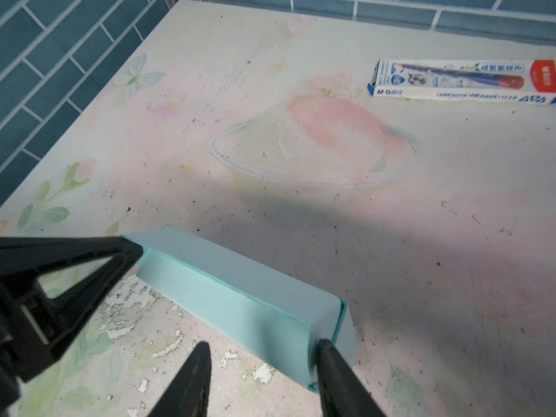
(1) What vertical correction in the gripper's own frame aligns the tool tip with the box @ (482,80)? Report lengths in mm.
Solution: 99 mm up
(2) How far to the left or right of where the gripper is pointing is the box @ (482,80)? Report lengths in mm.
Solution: 267 mm right
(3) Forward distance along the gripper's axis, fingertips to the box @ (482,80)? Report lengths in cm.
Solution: 25.4 cm
